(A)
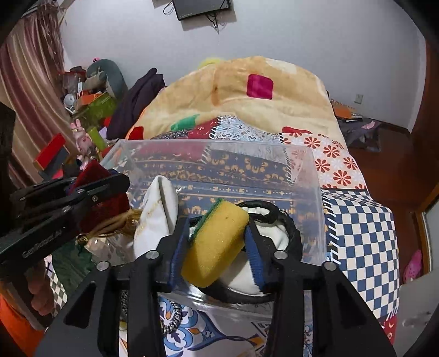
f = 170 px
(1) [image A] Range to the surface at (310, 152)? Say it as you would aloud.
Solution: fifteen centimetres
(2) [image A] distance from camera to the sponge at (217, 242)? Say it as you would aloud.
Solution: eleven centimetres
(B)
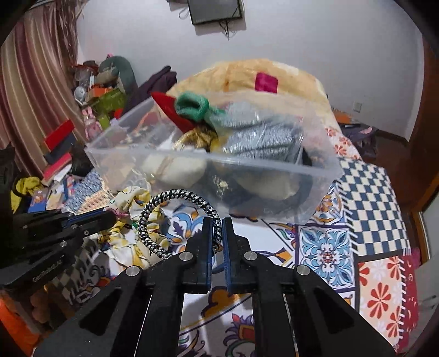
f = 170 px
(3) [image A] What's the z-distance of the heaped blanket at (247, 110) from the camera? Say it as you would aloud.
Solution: forty-two centimetres
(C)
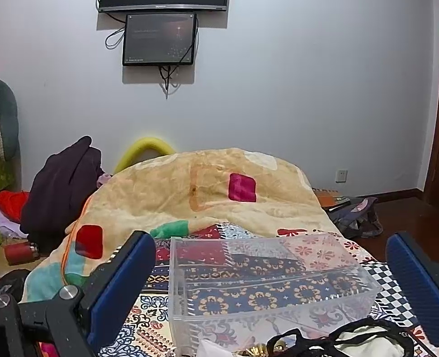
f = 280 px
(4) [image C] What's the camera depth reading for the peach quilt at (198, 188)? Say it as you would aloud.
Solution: eighty centimetres
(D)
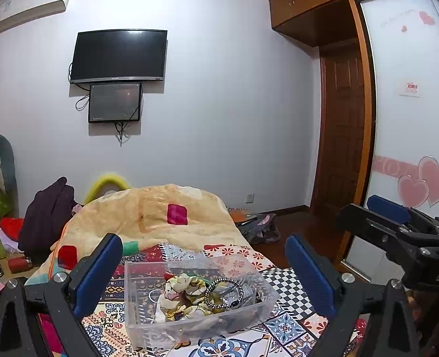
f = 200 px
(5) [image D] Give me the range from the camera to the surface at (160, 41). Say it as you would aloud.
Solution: one hundred twenty-one centimetres
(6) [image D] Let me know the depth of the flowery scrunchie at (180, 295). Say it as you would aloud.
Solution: twenty-seven centimetres
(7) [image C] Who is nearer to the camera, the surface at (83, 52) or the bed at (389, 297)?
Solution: the bed at (389, 297)
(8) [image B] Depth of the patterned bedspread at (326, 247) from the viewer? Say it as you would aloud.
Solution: thirteen centimetres
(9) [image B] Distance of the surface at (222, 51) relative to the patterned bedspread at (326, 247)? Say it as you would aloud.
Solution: one hundred forty-nine centimetres
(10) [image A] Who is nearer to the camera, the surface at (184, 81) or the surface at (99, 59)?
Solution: the surface at (184, 81)
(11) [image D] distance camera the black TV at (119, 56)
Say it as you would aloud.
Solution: one hundred twelve centimetres
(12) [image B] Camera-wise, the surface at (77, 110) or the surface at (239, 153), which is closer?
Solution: the surface at (239, 153)
